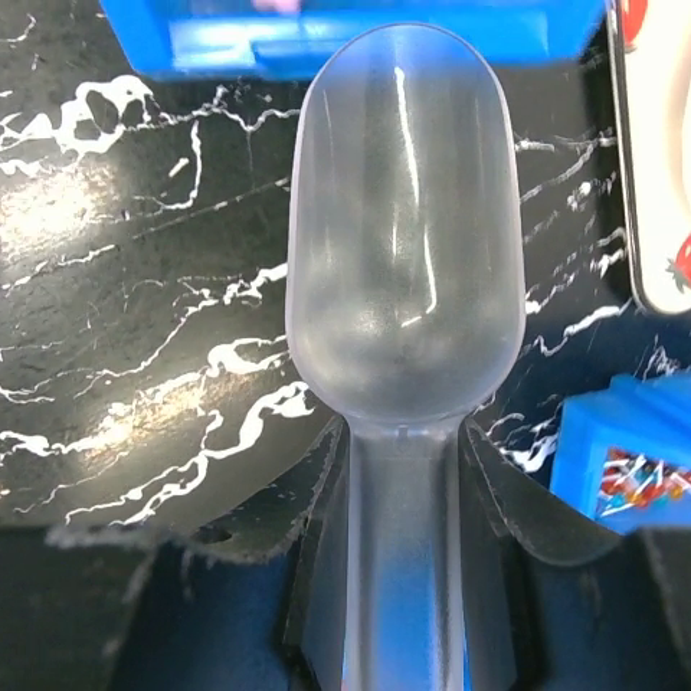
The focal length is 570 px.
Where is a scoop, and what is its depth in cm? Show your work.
Pixel: (403, 315)
Opposite edges: (292, 357), (514, 357)
Size in the image = 514 - 292 = 222 px
Real size ≈ 5.2 cm
Distance = focal length * real size / size in the image = 570 * 5.2 / 222 = 13.4 cm
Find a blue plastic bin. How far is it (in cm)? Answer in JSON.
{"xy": [173, 39], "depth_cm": 17.1}
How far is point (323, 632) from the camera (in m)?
0.082
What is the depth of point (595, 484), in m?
0.383
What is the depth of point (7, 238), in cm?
24.1
